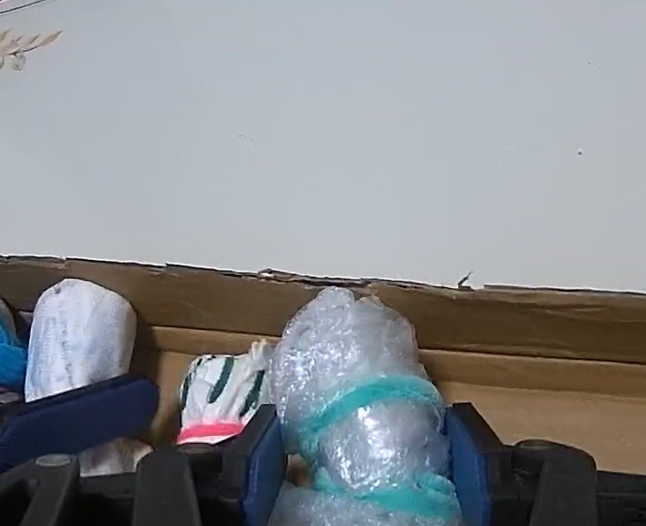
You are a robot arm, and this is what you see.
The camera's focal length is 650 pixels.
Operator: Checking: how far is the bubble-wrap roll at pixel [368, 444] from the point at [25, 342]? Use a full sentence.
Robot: A straight line from the bubble-wrap roll at pixel [368, 444] to the point at [25, 342] would be 15.0 cm long.
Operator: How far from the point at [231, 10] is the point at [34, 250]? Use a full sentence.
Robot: A straight line from the point at [34, 250] to the point at [231, 10] would be 14.8 cm long.
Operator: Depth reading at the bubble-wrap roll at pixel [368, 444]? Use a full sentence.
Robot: The distance between the lens and the bubble-wrap roll at pixel [368, 444] is 11.9 cm.
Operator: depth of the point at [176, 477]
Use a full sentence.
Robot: The point at [176, 477] lies at roughly 8.7 cm from the camera.
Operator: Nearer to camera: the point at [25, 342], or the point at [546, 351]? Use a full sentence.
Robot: From the camera's viewpoint, the closer of the point at [25, 342] and the point at [546, 351] is the point at [546, 351].
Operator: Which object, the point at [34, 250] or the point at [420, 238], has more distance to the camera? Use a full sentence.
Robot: Between the point at [34, 250] and the point at [420, 238], the object deeper in the scene is the point at [34, 250].
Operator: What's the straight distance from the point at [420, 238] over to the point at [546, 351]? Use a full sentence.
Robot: Between the point at [420, 238] and the point at [546, 351], the distance is 6.5 cm.
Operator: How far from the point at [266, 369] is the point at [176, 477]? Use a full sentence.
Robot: Going straight from the point at [176, 477] to the point at [266, 369] covers 8.5 cm.
